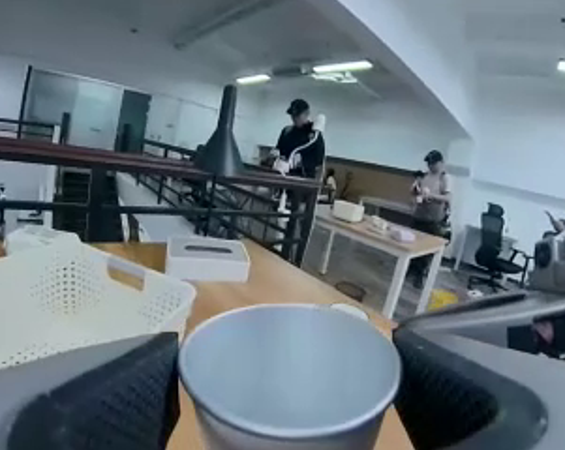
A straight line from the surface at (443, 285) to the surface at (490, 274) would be 0.789 m long.
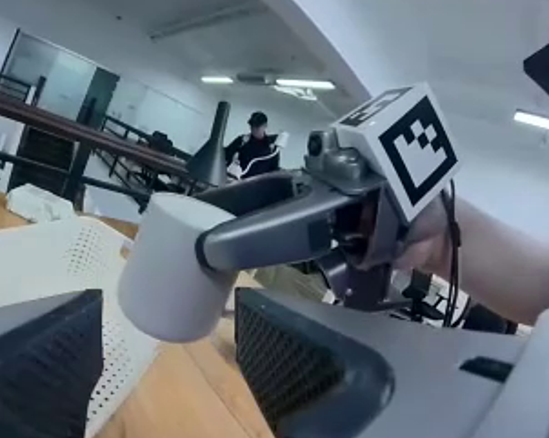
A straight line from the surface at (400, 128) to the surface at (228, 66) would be 6.350 m long.
